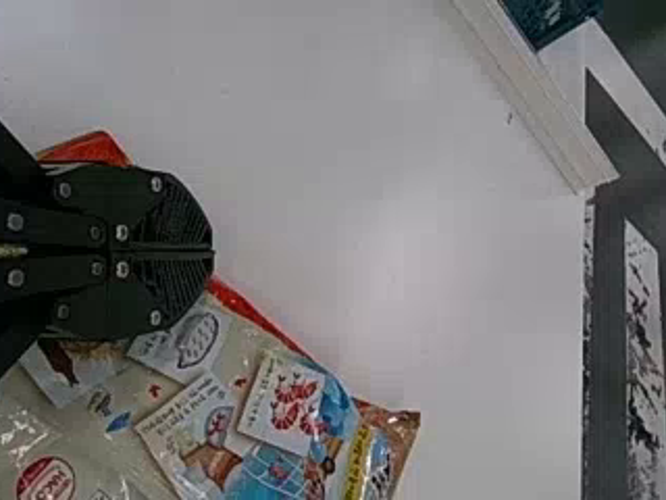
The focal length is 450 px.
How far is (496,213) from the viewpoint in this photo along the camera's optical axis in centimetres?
38.8

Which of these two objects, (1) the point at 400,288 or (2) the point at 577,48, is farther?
(2) the point at 577,48

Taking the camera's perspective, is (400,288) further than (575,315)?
No

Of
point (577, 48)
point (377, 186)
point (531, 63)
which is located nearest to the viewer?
point (377, 186)

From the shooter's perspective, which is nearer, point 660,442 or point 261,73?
point 261,73

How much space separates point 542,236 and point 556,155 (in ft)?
0.352

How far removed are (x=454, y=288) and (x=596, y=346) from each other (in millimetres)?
1940

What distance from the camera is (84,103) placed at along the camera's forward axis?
0.213m

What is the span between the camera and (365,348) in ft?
0.892

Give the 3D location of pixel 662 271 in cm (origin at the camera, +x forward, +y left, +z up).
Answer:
(255.9, -194.2, -12.9)

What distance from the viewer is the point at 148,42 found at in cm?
24.0

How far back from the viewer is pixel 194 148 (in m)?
0.240

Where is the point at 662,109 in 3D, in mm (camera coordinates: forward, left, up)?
(3289, -2502, 1068)

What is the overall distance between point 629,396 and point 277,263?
7.554 feet

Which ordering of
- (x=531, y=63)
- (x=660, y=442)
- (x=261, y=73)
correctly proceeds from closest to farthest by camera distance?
(x=261, y=73) → (x=531, y=63) → (x=660, y=442)

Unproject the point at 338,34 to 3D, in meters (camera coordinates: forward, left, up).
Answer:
(0.326, -0.004, 0.157)

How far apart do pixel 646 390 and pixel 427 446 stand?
2.380 metres

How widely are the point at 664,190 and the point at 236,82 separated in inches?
137.56

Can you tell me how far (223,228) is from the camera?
0.782ft

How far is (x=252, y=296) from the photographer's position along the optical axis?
0.239 meters

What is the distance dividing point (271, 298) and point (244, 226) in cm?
4.2

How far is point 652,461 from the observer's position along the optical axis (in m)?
1.964

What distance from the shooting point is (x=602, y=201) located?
2.293 meters
